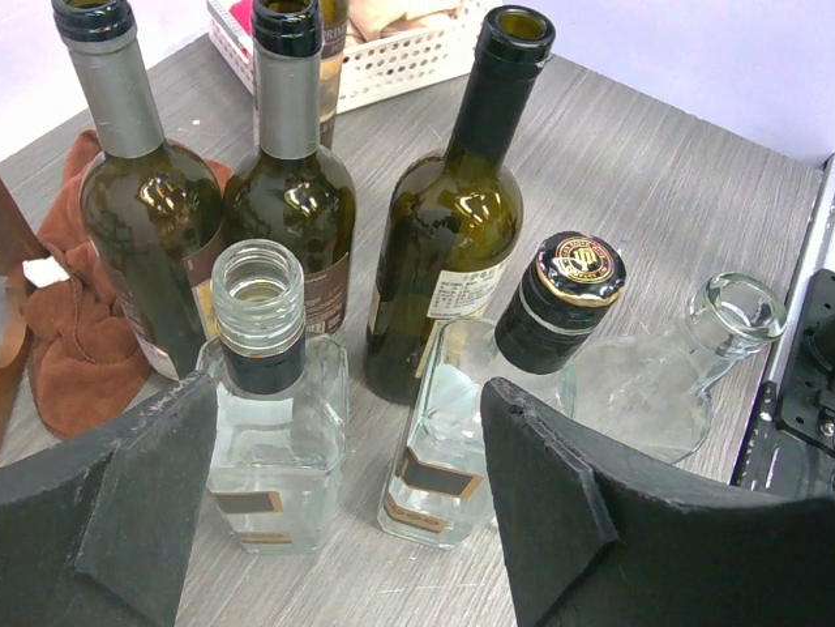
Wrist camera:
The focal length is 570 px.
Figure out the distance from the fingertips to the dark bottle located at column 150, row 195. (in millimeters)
177 mm
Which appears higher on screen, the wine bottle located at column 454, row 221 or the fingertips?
the wine bottle located at column 454, row 221
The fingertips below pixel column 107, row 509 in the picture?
no
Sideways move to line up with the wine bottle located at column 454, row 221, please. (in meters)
right by 0.053 m
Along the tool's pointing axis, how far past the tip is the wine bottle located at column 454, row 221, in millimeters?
139 mm
